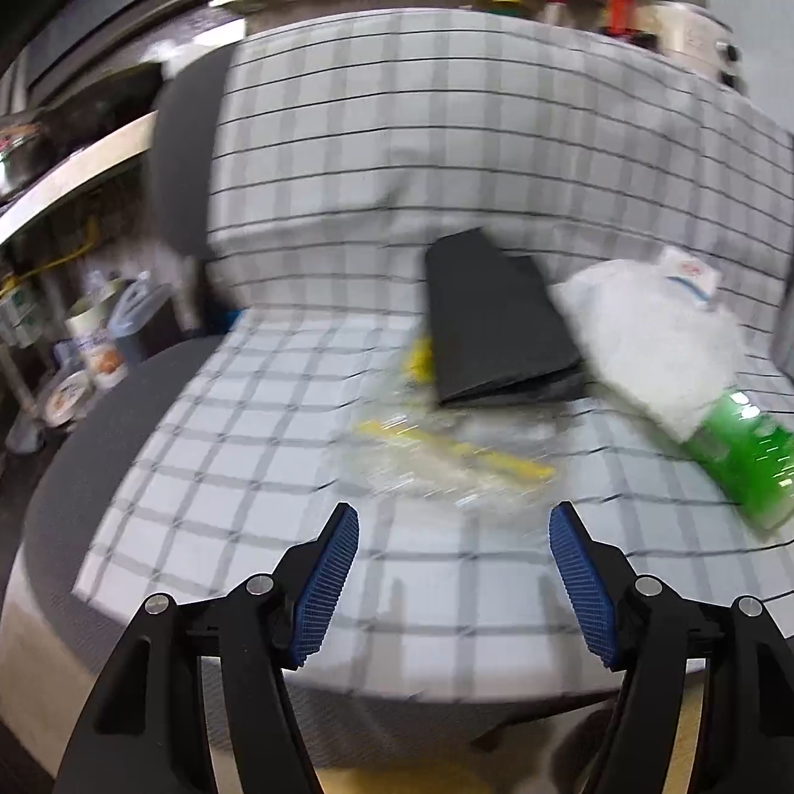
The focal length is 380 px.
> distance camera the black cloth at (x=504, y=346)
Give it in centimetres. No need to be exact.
Roughly 24 centimetres from the viewpoint.
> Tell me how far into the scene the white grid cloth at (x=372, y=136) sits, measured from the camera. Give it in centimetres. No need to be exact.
26 centimetres, roughly.
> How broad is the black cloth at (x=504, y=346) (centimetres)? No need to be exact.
Something like 9 centimetres.
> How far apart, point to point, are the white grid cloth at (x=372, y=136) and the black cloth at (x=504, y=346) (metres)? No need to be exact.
Close to 0.23 metres.
